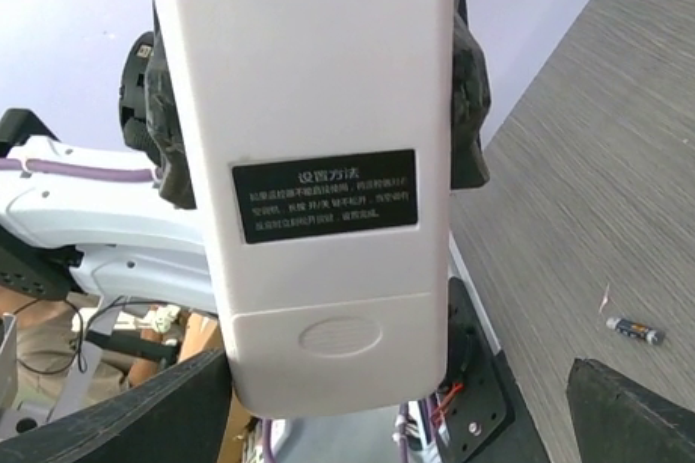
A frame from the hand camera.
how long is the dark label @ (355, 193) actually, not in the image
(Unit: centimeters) 3.5 centimeters
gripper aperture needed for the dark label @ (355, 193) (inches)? 0.6 inches
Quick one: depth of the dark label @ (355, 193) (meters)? 0.119 meters
